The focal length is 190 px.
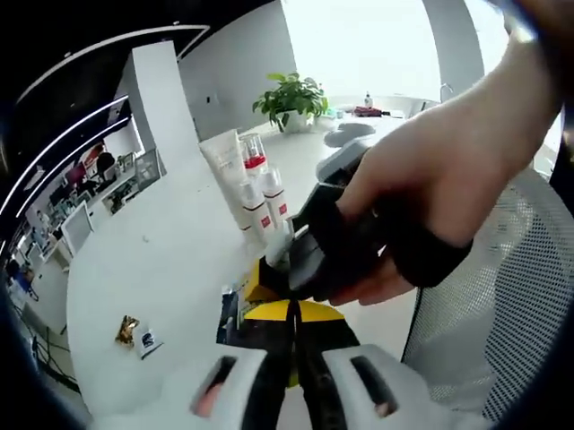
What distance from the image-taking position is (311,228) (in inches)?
4.60

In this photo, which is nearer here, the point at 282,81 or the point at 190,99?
the point at 282,81

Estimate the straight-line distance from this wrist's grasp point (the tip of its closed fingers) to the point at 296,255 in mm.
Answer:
24

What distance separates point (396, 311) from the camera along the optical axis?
0.177 metres

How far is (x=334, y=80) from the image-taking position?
188.5 centimetres

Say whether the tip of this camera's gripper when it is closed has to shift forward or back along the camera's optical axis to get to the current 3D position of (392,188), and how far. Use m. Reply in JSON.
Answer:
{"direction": "back", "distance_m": 0.036}

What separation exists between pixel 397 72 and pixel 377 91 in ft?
1.294

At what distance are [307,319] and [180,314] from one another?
0.241 meters

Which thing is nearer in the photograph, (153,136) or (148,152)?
(148,152)

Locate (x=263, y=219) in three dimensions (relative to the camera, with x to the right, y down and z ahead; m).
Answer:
(-0.040, 0.005, 0.272)

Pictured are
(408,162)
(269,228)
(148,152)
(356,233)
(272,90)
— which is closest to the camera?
(408,162)

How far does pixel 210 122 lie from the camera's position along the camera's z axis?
3.050m

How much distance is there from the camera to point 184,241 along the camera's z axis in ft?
1.197

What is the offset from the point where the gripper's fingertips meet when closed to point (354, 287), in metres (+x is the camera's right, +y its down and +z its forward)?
(0.047, -0.001, -0.006)

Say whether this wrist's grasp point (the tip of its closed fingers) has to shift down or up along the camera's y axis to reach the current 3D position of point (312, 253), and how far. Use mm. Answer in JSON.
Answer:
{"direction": "up", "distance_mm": 26}

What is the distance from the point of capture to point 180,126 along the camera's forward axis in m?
2.314

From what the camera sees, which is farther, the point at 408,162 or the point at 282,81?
the point at 282,81

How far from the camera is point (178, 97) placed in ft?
6.849

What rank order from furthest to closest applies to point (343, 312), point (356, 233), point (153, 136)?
point (153, 136) → point (343, 312) → point (356, 233)

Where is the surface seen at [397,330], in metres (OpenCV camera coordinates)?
(0.120, 0.129, 0.159)

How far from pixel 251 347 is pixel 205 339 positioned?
190 mm

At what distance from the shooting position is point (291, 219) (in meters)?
0.129

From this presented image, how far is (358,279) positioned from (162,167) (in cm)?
296.2

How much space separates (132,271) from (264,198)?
368 millimetres

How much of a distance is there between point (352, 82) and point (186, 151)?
258.2 cm

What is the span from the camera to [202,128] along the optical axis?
10.556 ft

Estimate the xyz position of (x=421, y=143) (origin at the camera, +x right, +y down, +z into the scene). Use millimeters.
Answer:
(58, -31, 64)
